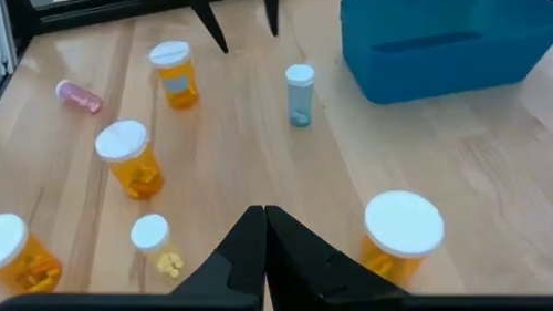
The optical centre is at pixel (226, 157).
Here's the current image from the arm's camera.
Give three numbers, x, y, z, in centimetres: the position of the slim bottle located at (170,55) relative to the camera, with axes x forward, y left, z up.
38.1, 6.0, 10.8

